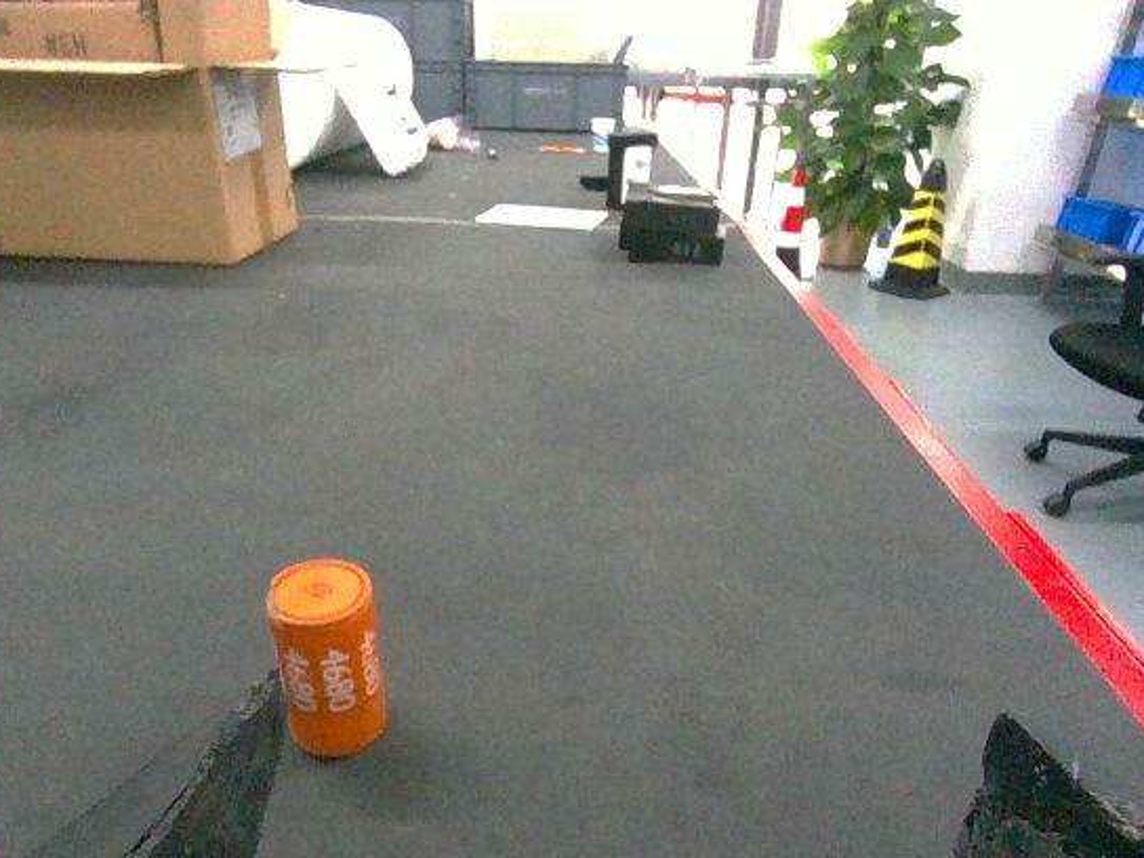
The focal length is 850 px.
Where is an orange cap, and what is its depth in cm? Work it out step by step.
Pixel: (327, 655)
Endpoints: (314, 559), (342, 755)
Apparent size = sqrt((342 - 314)**2 + (755 - 559)**2) = 198 px
Physical size ~ 9.0 cm
Depth = focal length * physical size / apparent size = 850 * 9.0 / 198 = 38.6 cm
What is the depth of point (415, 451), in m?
0.678
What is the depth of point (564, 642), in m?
0.464
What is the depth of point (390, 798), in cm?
36.8
